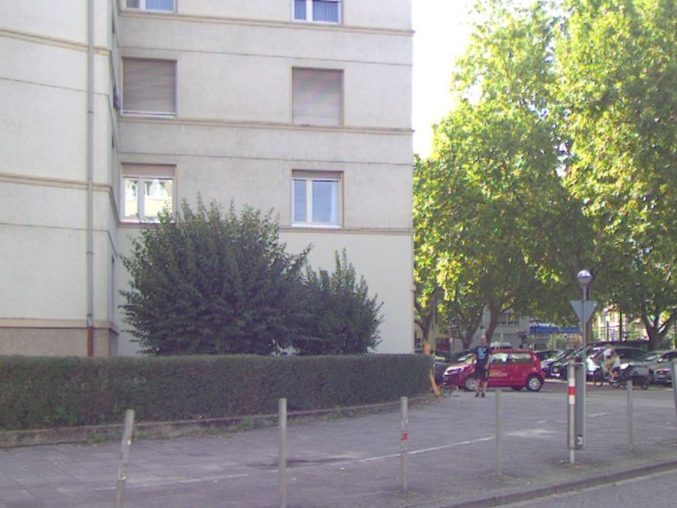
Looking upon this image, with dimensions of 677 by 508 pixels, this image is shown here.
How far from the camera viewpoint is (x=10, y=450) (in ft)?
30.6

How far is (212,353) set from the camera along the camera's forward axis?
1269cm

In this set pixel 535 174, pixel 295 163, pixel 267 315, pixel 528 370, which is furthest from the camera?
pixel 535 174

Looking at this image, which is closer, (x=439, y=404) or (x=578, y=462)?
(x=578, y=462)

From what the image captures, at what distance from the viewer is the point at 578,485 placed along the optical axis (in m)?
8.29

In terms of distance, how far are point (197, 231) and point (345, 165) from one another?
11010 millimetres

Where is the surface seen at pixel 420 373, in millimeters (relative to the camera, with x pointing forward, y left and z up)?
(20154, -2046, -2882)

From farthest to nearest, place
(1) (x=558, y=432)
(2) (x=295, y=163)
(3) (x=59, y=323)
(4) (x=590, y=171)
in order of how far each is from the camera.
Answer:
(4) (x=590, y=171) > (2) (x=295, y=163) > (3) (x=59, y=323) > (1) (x=558, y=432)

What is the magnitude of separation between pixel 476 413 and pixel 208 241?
19.1 ft

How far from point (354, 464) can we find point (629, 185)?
2279 centimetres

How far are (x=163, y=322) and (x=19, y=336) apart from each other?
13.5 ft

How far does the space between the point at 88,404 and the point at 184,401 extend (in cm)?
168

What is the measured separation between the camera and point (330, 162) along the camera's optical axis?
25.2 meters

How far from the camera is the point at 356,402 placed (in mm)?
15472

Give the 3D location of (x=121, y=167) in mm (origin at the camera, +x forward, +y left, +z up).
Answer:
(23768, 6410, 2452)

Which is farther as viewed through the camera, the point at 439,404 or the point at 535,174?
the point at 535,174

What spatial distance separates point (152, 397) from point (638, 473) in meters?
6.81

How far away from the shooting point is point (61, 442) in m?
9.95

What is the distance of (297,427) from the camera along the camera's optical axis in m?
12.2

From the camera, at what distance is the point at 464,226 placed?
49.5 m

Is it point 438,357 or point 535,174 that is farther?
point 535,174

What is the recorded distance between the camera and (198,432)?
37.5 ft

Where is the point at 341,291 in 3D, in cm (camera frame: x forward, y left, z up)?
(1950, -6, -89)
